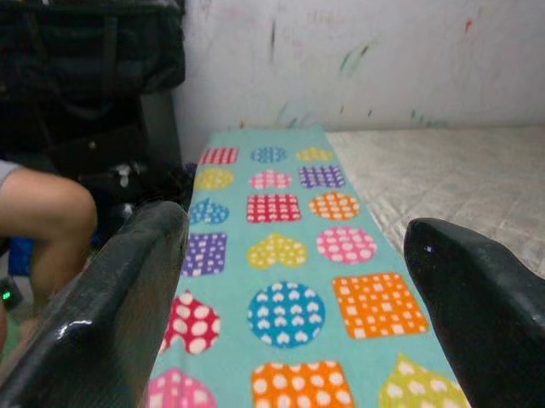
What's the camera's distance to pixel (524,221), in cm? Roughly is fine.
~81cm

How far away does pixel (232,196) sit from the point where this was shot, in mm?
~911mm

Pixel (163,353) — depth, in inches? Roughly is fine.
~20in

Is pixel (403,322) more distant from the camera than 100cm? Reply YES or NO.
NO

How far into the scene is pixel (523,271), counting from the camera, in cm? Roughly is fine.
~7cm

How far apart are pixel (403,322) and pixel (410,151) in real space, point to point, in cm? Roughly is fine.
~79cm

